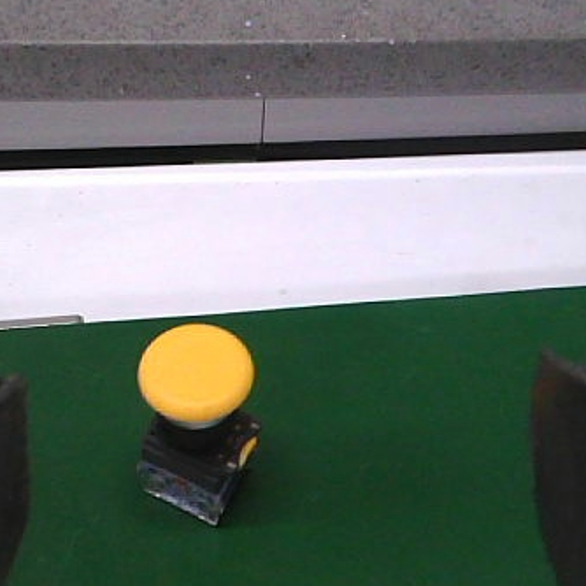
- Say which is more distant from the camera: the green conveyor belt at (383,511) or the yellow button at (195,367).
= green conveyor belt
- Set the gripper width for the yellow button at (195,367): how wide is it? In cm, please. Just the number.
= 3.5
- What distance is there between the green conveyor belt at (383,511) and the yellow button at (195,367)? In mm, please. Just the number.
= 105
